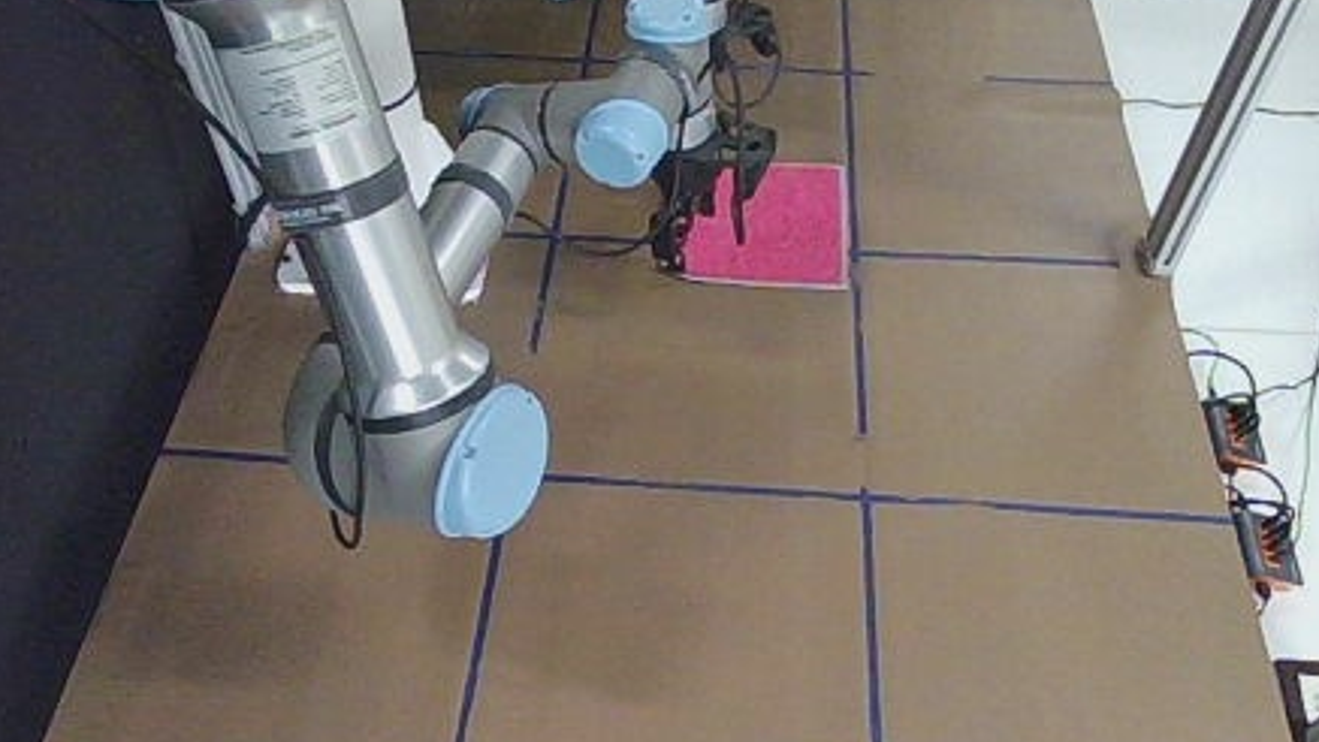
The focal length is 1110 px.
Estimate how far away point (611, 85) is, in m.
1.014
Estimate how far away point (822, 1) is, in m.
1.812
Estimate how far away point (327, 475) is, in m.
0.853
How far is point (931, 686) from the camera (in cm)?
111.0
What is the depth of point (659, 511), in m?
1.228
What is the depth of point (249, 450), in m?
1.273
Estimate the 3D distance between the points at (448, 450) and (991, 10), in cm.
144.0
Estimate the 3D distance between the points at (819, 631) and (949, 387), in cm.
38.0
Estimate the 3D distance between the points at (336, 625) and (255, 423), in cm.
29.7
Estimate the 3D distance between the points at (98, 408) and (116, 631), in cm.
31.0
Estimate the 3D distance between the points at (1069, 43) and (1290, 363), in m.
0.628
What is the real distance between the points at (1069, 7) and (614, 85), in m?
1.146
